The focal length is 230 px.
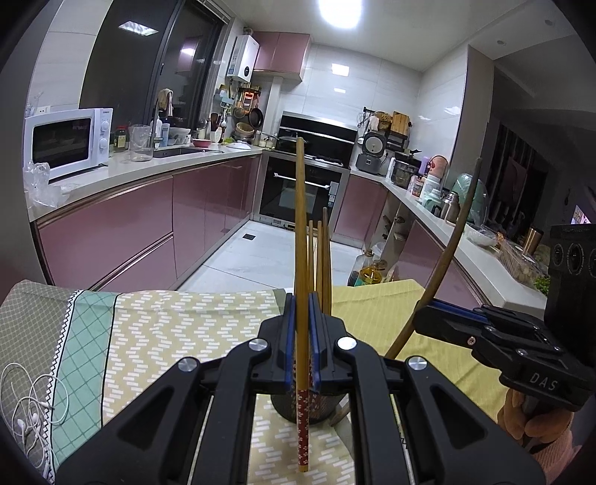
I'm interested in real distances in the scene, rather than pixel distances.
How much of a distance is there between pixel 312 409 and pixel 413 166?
198.2 cm

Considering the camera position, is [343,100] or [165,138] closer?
[165,138]

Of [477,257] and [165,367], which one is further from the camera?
[477,257]

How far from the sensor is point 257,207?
2.43m

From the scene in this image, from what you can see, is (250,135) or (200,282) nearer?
(200,282)

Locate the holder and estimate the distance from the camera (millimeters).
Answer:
(287, 405), 208 millimeters

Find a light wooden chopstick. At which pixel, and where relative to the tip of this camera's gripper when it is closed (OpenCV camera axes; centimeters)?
[300,239], offset (0.0, -3.6, -0.6)

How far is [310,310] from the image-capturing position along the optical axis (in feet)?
0.35

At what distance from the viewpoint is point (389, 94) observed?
7.295 ft

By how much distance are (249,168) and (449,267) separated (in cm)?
183.4

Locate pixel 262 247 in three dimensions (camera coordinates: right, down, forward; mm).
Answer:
(-337, 59, 2034)

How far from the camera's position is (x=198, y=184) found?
1.22m

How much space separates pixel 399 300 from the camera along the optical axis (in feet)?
1.53

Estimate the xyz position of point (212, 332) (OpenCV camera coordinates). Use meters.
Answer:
(-0.129, 0.134, 0.301)

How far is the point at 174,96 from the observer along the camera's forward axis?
4.856 feet

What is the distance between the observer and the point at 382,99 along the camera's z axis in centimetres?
226.4

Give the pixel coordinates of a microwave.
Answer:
(67, 142)

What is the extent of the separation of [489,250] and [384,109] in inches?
88.36

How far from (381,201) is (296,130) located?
123.7 centimetres

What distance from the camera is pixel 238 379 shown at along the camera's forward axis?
0.06m
